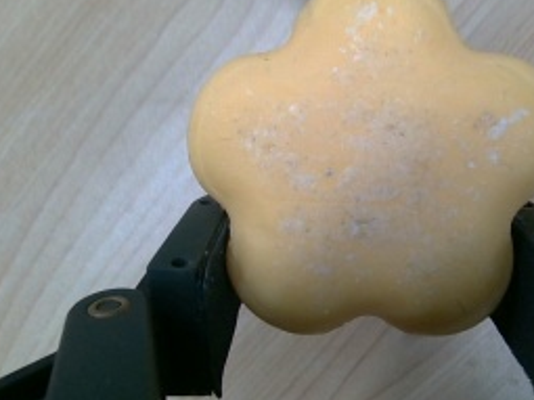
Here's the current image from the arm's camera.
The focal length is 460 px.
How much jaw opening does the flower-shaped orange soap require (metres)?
Side to side, the width of the flower-shaped orange soap is about 0.051 m.
